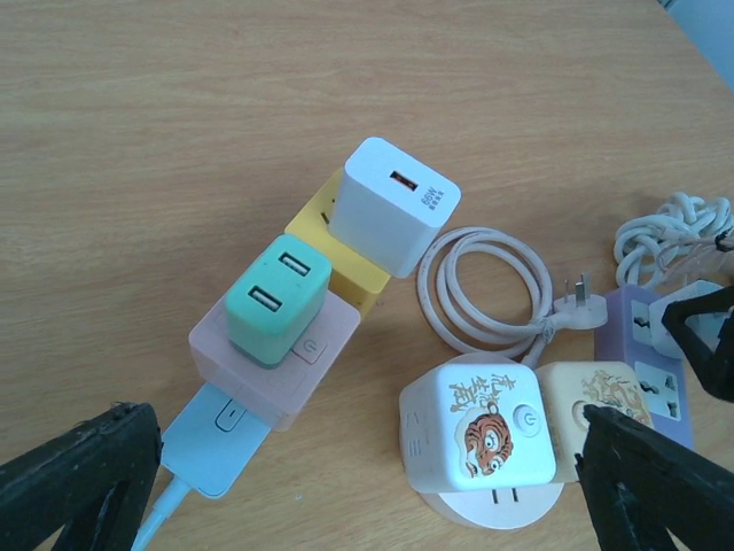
Suppose someone insists the white adapter at 396,203 is not closer to the camera than the purple power strip. Are they wrong or right?
Answer:
wrong
Looking from the camera, should the label 'the green adapter at 273,301 is on the right of the white adapter at 396,203' be rejected?
Answer:
yes
A curtain drawn across the picture starting from the right side would cover which first, the purple power strip or the white adapter at 396,203?
Answer:
the purple power strip
If the camera turned away from the purple power strip by mistake, from which edge of the view would the purple power strip leave, left or right?
Answer:
right
Using a depth slice that isolates whichever of the green adapter at 273,301 and the purple power strip is nearer, would the slice contain the purple power strip?
Answer:
no
